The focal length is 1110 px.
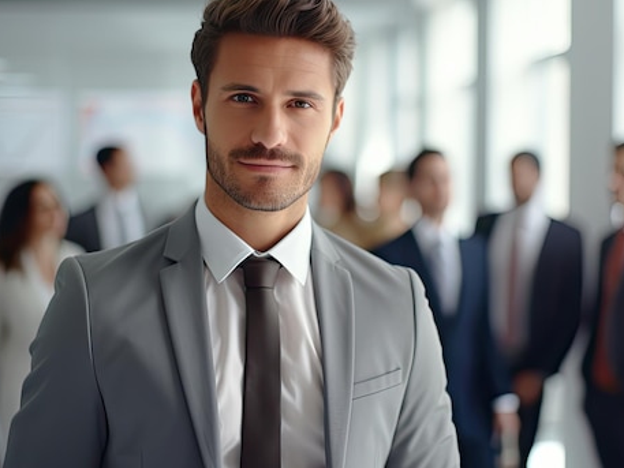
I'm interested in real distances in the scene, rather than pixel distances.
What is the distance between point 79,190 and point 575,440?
334 centimetres

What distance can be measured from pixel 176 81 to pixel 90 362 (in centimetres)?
596

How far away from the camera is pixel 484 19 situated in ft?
24.0

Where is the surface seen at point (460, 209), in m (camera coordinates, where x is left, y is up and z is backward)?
(-1.08, 0.18, -8.01)

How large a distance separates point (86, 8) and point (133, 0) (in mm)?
301

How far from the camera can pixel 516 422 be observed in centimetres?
449

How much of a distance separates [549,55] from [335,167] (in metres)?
1.42

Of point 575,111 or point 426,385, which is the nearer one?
point 426,385

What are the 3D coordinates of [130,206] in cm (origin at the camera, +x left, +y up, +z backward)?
(102, 15, -621)

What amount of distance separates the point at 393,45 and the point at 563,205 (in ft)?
5.98

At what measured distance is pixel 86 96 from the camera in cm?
698

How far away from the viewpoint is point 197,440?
1250 mm

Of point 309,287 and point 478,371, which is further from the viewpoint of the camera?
point 478,371

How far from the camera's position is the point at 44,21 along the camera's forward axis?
6.96 meters

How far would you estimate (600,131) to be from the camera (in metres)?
5.12

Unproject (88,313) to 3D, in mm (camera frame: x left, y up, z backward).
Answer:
(256, -91, -1271)

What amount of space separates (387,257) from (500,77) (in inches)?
131

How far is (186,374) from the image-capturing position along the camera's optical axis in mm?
1263

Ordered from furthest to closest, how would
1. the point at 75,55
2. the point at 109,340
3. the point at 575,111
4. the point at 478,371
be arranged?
the point at 75,55, the point at 575,111, the point at 478,371, the point at 109,340

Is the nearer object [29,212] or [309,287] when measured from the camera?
[309,287]

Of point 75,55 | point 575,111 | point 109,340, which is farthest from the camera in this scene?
point 75,55

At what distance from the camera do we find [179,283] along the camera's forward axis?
1.33m

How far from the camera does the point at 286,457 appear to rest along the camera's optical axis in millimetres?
1333
